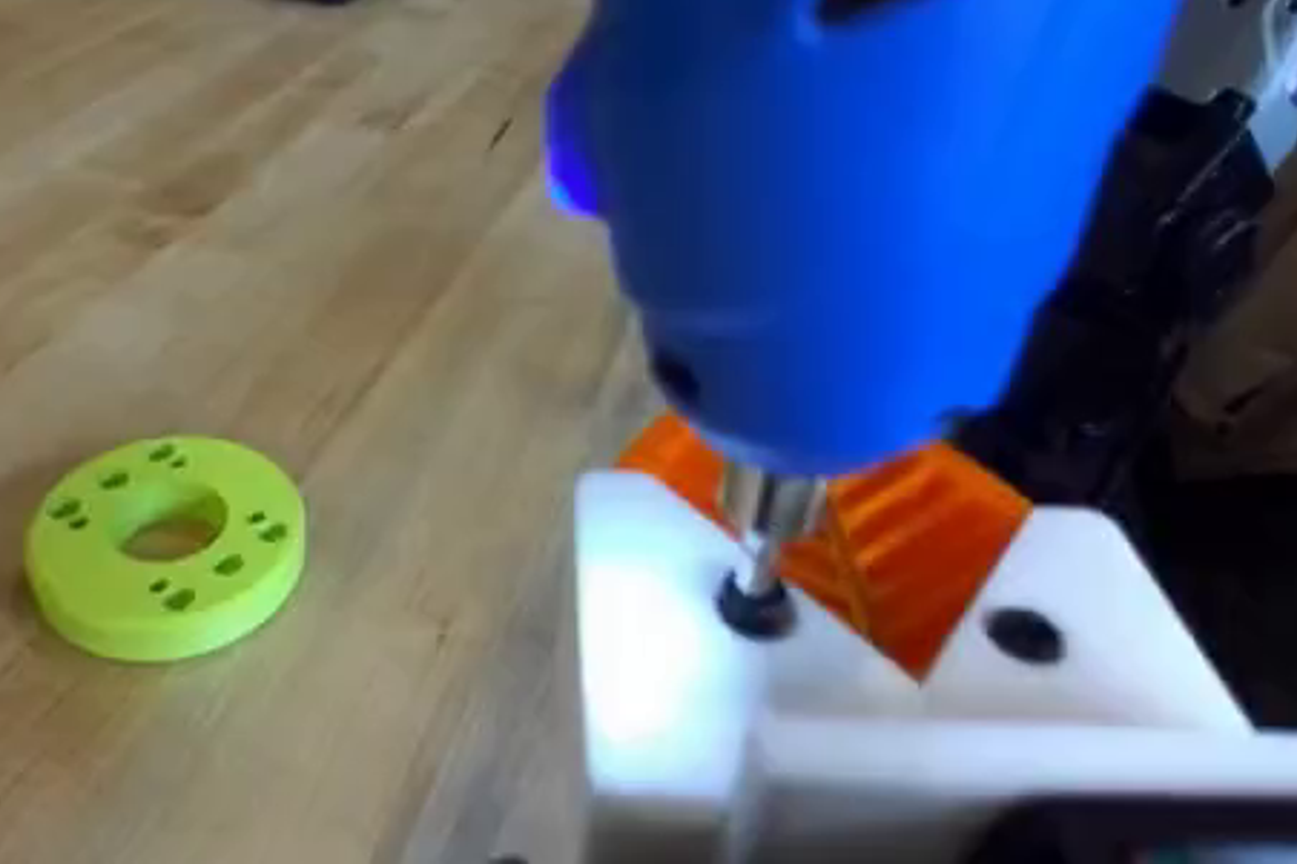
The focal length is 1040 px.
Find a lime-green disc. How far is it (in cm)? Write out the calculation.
Position in the image: (147, 609)
Edge pixels: (27, 548), (302, 548)
Size in pixels = 302 - 27 = 275 px
Physical size ≈ 8.7 cm
Distance from the camera = focal length · physical size / size in pixels = 1040 · 8.7 / 275 = 32.9 cm
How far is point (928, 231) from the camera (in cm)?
10.5
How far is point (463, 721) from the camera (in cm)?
32.2
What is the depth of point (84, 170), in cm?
57.0
